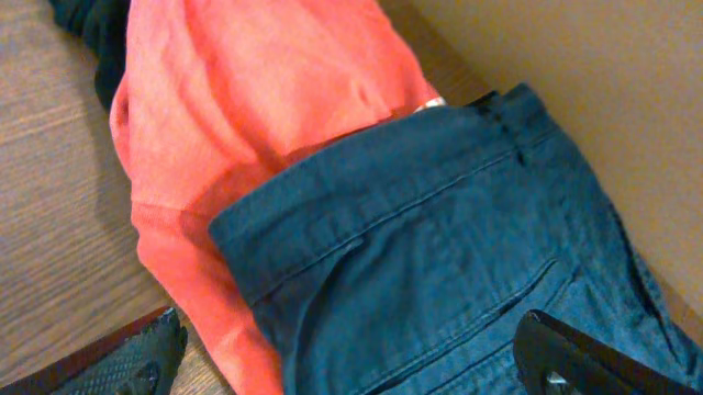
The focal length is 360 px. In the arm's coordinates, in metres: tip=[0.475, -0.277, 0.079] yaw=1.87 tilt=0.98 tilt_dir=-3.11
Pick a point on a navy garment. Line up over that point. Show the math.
Navy garment: at (441, 228)
Spot straight below the gripper: (301, 344)
Offset right in the image: about 0.053 m
Offset up in the image: about 0.047 m
Image right, in the arm's axes = (cos(yaw), sin(yaw)) = (cos(1.87), sin(1.87)) = (-0.295, 0.956)
Image up, in the arm's axes = (-sin(yaw), cos(yaw)) = (-0.956, -0.295)
Move = offset right * image right + offset up * image up = 0.053 * (-0.295, 0.956) + 0.047 * (-0.956, -0.295) = (-0.061, 0.037) m
Goal = tip + move = (0.475, -0.277) + (-0.061, 0.037) = (0.414, -0.240) m
Length of the move = sqrt((-0.061)^2 + 0.037^2) = 0.071 m
Lined up before moving (within 0.02 m)? 0.071 >= 0.02, so no
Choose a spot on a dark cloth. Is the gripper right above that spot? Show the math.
Dark cloth: at (93, 18)
Spot straight below the gripper: (301, 344)
Offset right in the image: about -0.120 m
Offset up in the image: about 0.157 m
Image right, in the arm's axes = (cos(yaw), sin(yaw)) = (cos(1.87), sin(1.87)) = (-0.295, 0.956)
Image up, in the arm's axes = (-sin(yaw), cos(yaw)) = (-0.956, -0.295)
Move = offset right * image right + offset up * image up = -0.120 * (-0.295, 0.956) + 0.157 * (-0.956, -0.295) = (-0.115, -0.161) m
Goal = tip + move = (0.475, -0.277) + (-0.115, -0.161) = (0.360, -0.438) m
Length of the move = sqrt((-0.115)^2 + (-0.161)^2) = 0.198 m
Lined up (within 0.02 m)? 0.198 >= 0.02, so no
